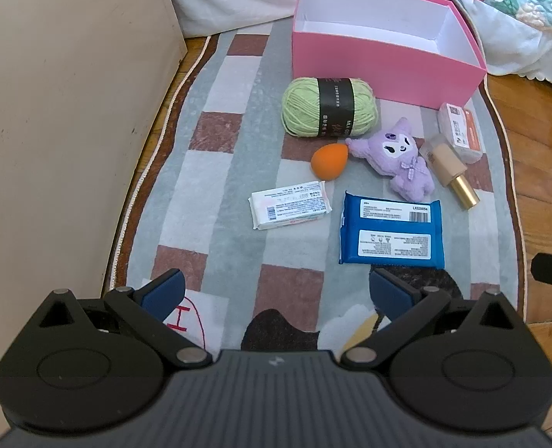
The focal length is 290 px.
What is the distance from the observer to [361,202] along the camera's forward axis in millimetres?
312

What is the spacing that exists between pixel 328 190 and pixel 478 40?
452 millimetres

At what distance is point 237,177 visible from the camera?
1.191 feet

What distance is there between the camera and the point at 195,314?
310mm

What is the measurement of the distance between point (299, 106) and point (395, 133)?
0.425ft

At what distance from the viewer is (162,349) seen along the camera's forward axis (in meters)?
0.06

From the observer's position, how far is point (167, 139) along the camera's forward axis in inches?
15.20

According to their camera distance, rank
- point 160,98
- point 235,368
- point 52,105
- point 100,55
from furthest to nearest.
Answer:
point 160,98
point 100,55
point 52,105
point 235,368

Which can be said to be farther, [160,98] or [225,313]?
[160,98]

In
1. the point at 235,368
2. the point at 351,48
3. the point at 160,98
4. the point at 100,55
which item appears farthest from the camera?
the point at 160,98

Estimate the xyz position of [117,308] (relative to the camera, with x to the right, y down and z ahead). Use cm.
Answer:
(-4.9, 2.7, 7.7)

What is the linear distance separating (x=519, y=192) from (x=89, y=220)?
618 mm

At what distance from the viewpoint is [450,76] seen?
0.31m

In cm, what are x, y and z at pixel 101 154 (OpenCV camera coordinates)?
(-20.4, -7.8, 28.6)

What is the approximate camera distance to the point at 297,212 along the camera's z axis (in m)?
0.32

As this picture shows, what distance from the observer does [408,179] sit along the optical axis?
1.042 ft

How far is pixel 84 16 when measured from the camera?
0.19 metres

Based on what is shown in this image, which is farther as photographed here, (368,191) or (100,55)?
(368,191)

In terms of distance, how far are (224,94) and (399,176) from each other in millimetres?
283

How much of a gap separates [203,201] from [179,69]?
0.27 meters

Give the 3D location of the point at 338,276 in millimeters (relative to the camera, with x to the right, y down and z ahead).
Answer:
(70, 59, 318)

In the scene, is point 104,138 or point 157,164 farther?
point 157,164

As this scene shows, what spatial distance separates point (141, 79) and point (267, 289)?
0.33 metres
